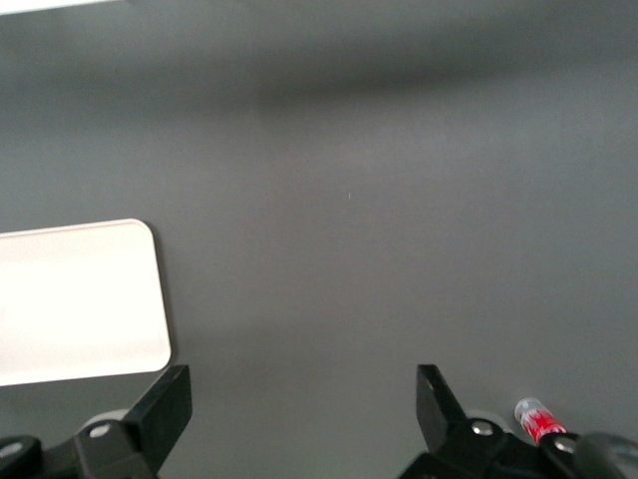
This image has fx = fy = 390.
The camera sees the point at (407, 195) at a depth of 0.64 m.
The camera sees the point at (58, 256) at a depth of 0.66 m.
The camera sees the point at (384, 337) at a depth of 0.66 m.
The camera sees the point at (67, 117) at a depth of 0.64 m.
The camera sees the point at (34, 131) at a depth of 0.64 m.
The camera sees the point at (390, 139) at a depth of 0.63 m.
